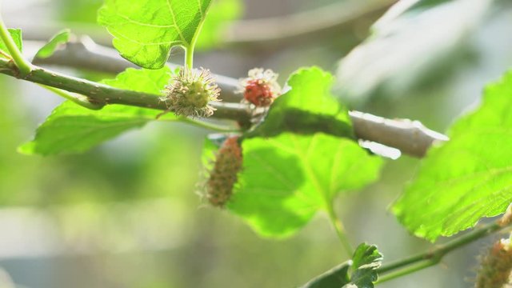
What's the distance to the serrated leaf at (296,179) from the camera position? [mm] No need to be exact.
Maybe 394 mm.
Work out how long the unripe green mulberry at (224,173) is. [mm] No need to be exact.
My estimate is 22 mm.
